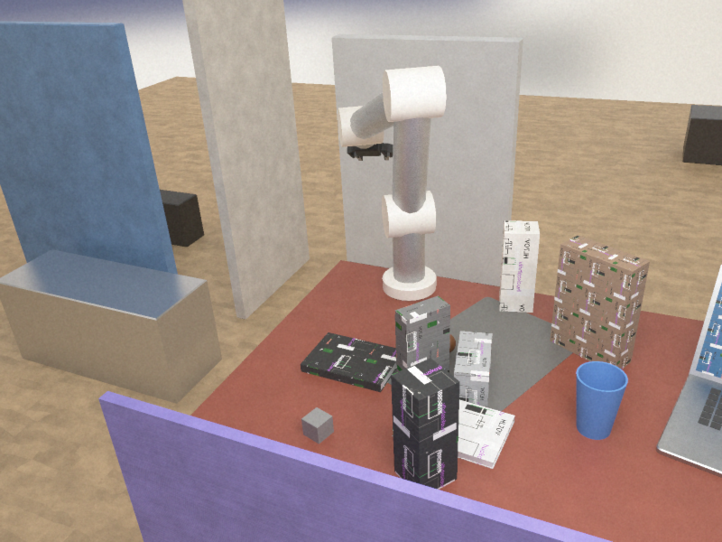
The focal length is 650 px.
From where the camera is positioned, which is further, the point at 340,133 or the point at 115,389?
the point at 115,389

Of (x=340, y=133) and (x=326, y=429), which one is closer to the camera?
(x=326, y=429)

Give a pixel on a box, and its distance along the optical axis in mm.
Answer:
(597,301), 1230 mm

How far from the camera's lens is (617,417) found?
115.4cm

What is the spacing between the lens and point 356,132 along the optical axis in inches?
63.92

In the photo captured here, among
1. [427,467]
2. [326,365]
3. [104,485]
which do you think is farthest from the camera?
[104,485]

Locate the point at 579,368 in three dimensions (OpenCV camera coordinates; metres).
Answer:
(0.372, 0.165, 1.100)

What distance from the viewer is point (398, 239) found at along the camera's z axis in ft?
4.894

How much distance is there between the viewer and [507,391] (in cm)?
123.0

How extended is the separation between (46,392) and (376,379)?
5.076 ft

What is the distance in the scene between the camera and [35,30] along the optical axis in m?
2.104

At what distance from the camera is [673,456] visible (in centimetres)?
105.8

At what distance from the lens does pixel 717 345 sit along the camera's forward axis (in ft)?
3.956

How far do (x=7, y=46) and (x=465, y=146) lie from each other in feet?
5.435

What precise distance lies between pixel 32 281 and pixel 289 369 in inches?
54.95

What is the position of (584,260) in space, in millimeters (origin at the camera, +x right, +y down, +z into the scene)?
(422, -20, 1222)

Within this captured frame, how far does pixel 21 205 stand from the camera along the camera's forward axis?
2.557 metres

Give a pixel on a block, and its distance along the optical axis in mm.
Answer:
(318, 425), 1119 mm

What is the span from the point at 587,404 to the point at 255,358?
667 mm
